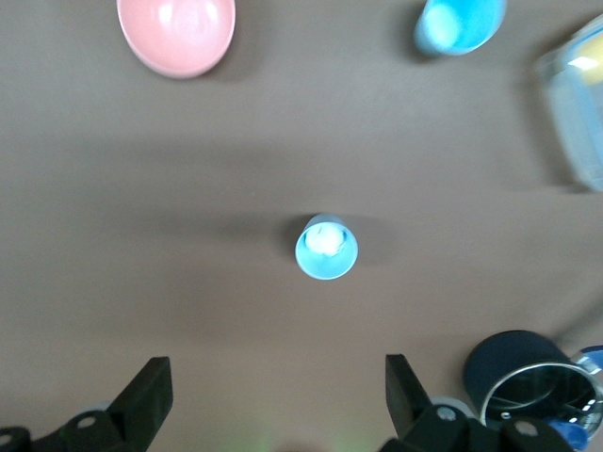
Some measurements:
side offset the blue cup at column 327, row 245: right by 5 centimetres
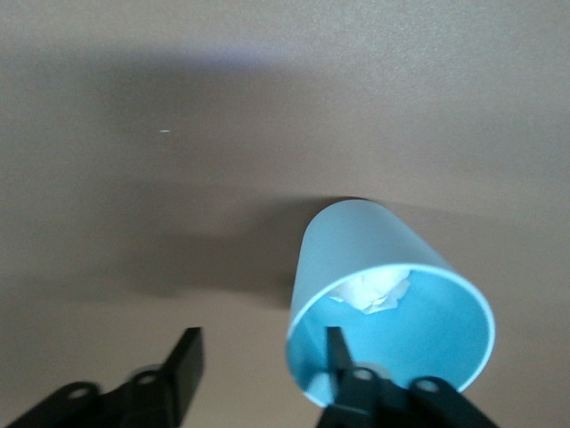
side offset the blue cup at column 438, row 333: right by 7 centimetres
